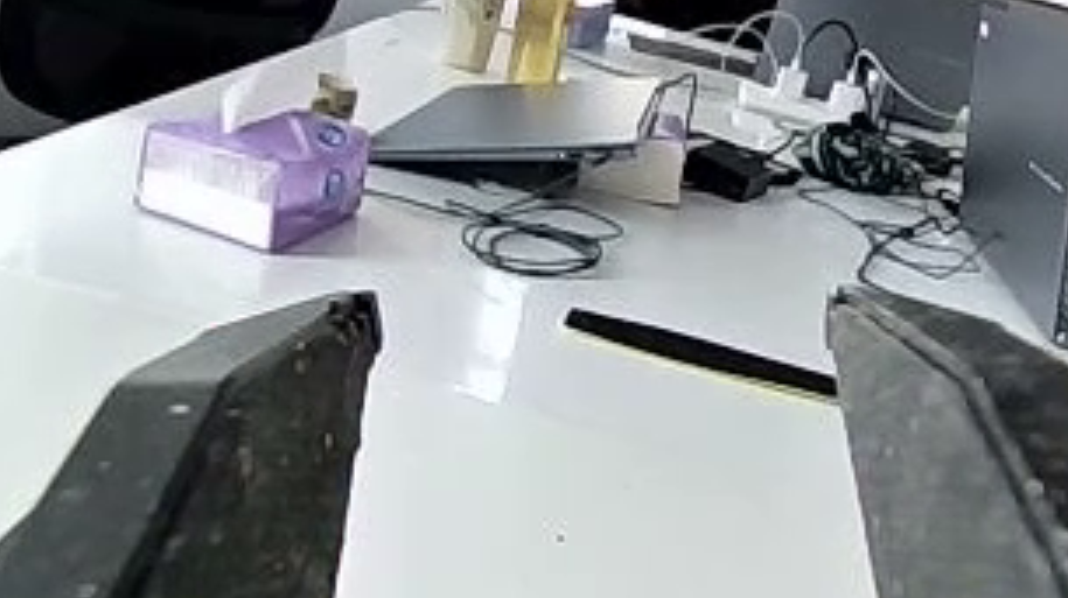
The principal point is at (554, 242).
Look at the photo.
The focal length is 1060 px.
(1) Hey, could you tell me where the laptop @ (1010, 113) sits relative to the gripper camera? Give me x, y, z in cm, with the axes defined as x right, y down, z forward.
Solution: (39.3, -12.6, 96.7)
